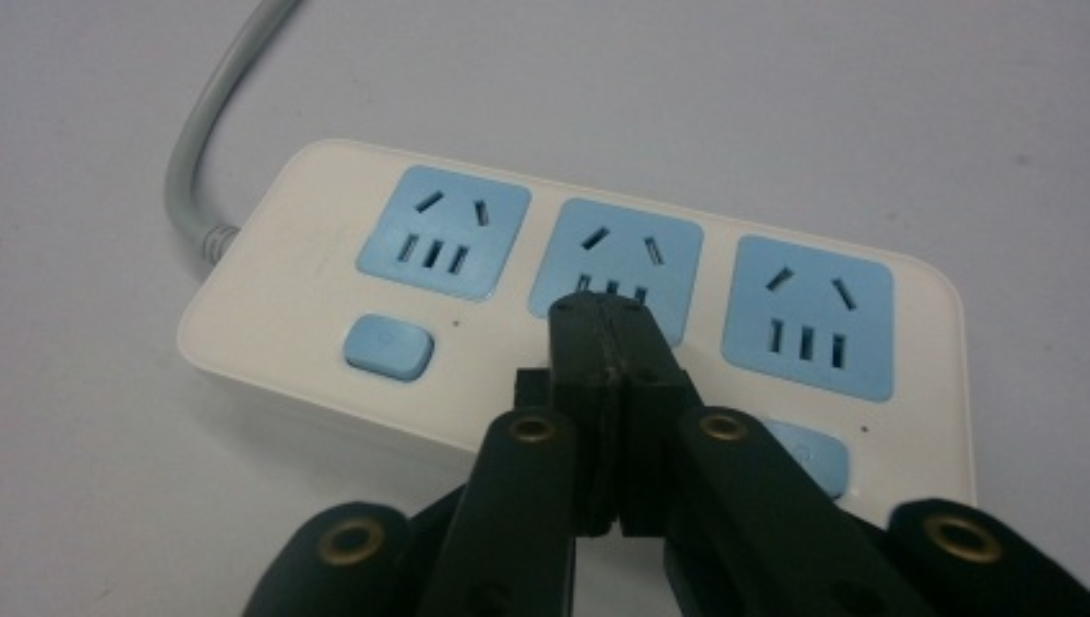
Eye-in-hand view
| camera-to-strip at (320, 320) distance | 4.9 in |
| the small blue button at (389, 348) width, estimated | 0.5 in |
| the strip at (320, 320) / the small blue button at (389, 348) distance | 0.7 in |
